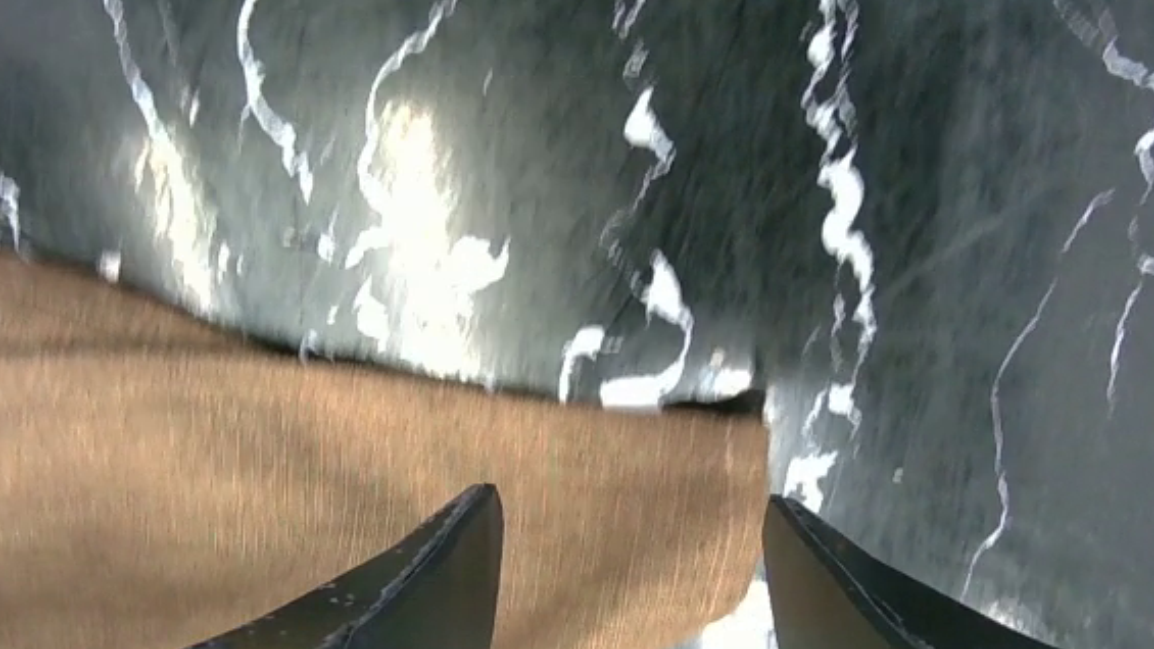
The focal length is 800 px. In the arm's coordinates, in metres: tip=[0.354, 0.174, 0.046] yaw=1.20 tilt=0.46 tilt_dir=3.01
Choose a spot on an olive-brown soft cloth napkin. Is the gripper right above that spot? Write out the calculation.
Olive-brown soft cloth napkin: pixel (178, 478)
Spot straight below the gripper: (643, 430)
Offset right in the picture ≈ -0.109 m
Offset up in the picture ≈ -0.012 m
Picture right, in the arm's axes = (cos(yaw), sin(yaw)) = (cos(1.20), sin(1.20)) = (0.362, 0.932)
Picture up, in the arm's axes = (-sin(yaw), cos(yaw)) = (-0.932, 0.362)
Move = offset right * picture right + offset up * picture up = -0.109 * (0.362, 0.932) + (-0.012) * (-0.932, 0.362) = (-0.028, -0.106) m
Goal = tip + move = (0.354, 0.174) + (-0.028, -0.106) = (0.326, 0.068) m
Distance to move = sqrt((-0.028)^2 + (-0.106)^2) = 0.110 m
Lined up (within 0.02 m)? 0.110 >= 0.02, so no
